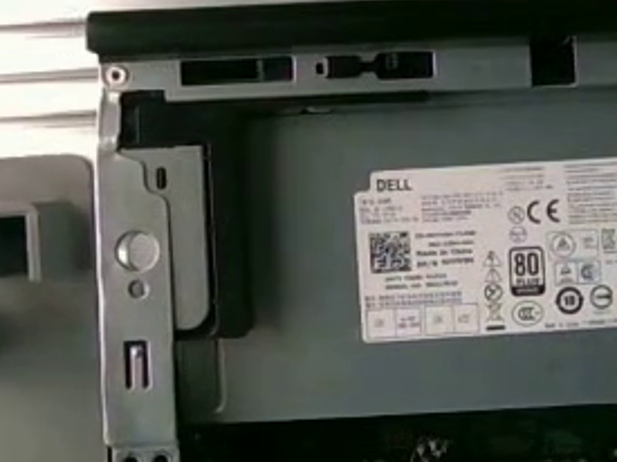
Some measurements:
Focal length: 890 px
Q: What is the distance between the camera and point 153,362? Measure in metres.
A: 0.211
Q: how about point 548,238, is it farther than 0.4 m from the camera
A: no
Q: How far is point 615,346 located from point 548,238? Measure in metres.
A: 0.032
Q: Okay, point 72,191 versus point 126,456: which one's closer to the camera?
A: point 126,456
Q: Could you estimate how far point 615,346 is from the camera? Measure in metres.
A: 0.221
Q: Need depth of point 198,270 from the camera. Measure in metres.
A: 0.210
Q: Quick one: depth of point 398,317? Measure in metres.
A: 0.222
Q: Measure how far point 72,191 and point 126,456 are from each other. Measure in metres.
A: 0.186
